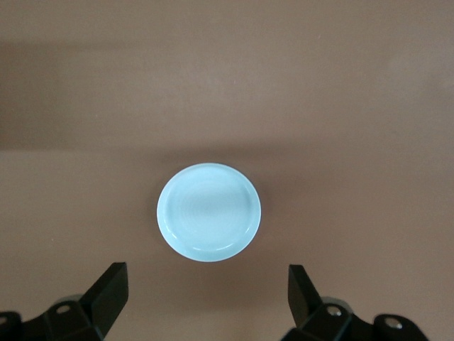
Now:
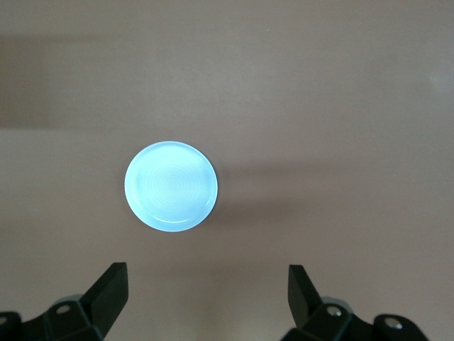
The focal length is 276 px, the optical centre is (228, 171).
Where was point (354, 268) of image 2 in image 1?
[402, 293]
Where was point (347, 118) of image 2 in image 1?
[402, 136]
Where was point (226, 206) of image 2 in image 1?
[268, 232]
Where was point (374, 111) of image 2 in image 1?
[431, 127]
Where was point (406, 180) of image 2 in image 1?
out of view
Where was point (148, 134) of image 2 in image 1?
[183, 155]
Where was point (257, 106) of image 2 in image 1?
[305, 122]
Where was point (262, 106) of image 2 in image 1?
[311, 122]
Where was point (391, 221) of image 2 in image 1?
[443, 244]
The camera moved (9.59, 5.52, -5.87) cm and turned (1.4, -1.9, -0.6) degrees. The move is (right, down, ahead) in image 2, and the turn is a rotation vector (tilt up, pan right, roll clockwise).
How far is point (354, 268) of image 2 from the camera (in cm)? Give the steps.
Same point in image 1: (402, 293)
Lens distortion: small
With the camera's turn undone = (402, 293) rotated by (-1.4, 1.9, 0.6) degrees = (416, 306)
Parallax in x = 416 − 354 = 62 px
Pixels from centre = 416 − 228 = 188 px
Depth = (focal length × move right − pixels from centre × move ahead) / parallax = (276 × 9.59 − 188 × (-5.87)) / 62 = (2646.84 − (-1103.56)) / 62 = 3750.4 / 62 = 60.5 cm
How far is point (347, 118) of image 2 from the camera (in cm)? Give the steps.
Same point in image 1: (402, 136)
Lens distortion: small
With the camera's turn undone = (402, 136) rotated by (-1.4, 1.9, 0.6) degrees = (415, 144)
Parallax in x = 415 − 347 = 68 px
Pixels from centre = 415 − 228 = 187 px
Depth = (focal length × move right − pixels from centre × move ahead) / parallax = (276 × 9.59 − 187 × (-5.87)) / 68 = (2646.84 − (-1097.69)) / 68 = 3744.53 / 68 = 55.1 cm
